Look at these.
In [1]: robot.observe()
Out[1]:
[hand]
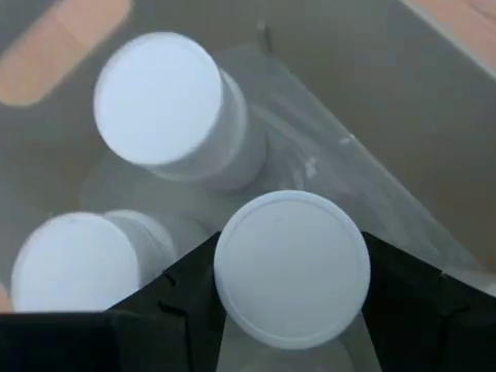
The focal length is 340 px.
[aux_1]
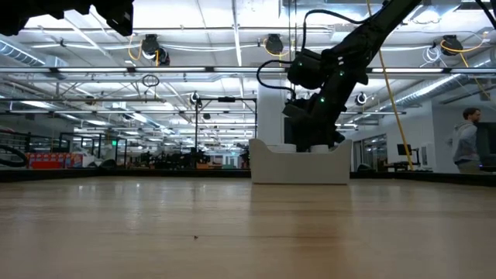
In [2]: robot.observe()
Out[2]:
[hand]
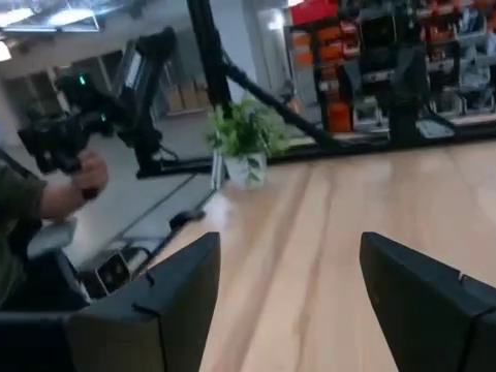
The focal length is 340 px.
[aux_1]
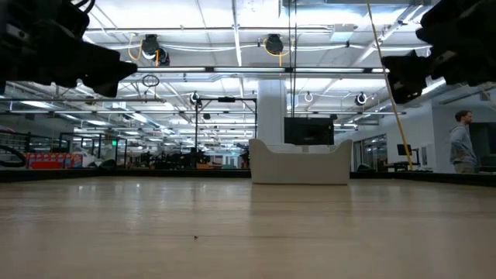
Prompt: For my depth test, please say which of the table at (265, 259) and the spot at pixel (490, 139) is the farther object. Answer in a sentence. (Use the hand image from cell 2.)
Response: Between the spot at pixel (490, 139) and the table at (265, 259), the one that lies farther from the camera is the spot at pixel (490, 139).

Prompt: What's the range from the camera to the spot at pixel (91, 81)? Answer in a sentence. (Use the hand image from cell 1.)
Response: The distance between the lens and the spot at pixel (91, 81) is 133 millimeters.

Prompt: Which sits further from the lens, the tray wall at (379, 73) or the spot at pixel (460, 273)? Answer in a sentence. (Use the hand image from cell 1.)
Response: Comparing how far the spot at pixel (460, 273) and the tray wall at (379, 73) are from the camera, the farther is the spot at pixel (460, 273).

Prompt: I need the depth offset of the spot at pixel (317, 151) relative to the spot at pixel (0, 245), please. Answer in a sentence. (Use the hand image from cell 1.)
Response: The distance from the camera to the spot at pixel (317, 151) exceeds that to the spot at pixel (0, 245) by 34 millimeters.

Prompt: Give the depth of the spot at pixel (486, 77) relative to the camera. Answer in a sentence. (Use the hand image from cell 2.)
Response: The spot at pixel (486, 77) lies at roughly 1769 millimeters from the camera.

